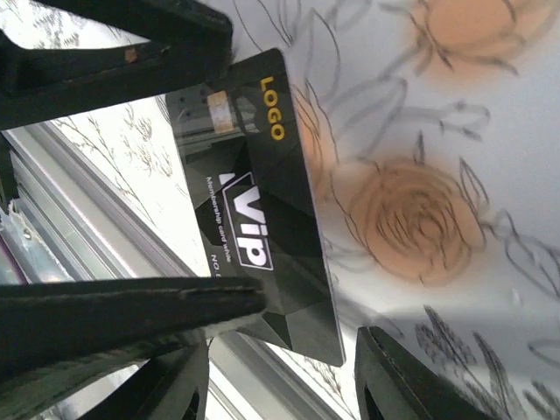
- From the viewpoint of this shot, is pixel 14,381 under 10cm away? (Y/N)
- Y
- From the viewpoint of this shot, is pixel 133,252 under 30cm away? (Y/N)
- Y
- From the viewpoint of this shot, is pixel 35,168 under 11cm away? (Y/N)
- N
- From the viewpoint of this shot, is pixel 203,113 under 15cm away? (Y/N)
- Y
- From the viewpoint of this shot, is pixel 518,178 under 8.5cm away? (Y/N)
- Y
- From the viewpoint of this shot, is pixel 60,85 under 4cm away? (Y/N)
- N
